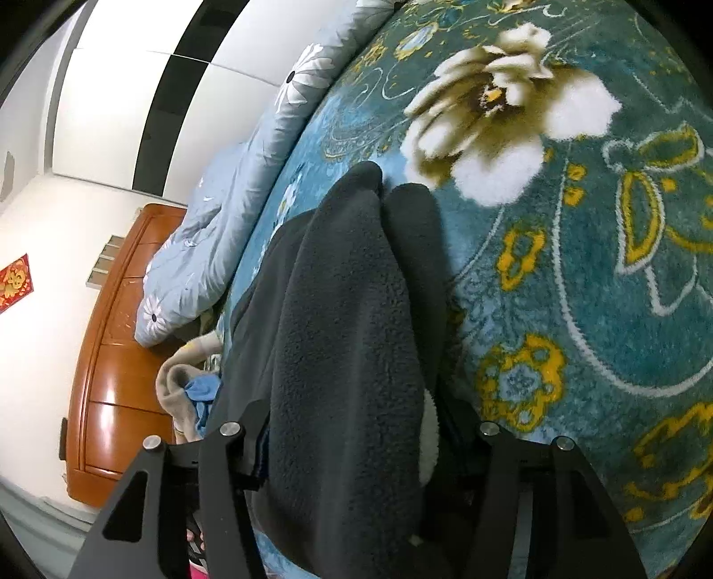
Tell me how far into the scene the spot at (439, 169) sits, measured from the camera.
13.9 cm
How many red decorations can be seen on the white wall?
one
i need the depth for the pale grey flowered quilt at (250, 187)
55.5 cm
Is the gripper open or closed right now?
open
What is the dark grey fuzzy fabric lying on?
a teal floral blanket
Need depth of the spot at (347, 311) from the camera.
10.0 cm
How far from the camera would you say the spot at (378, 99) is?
23.2 cm
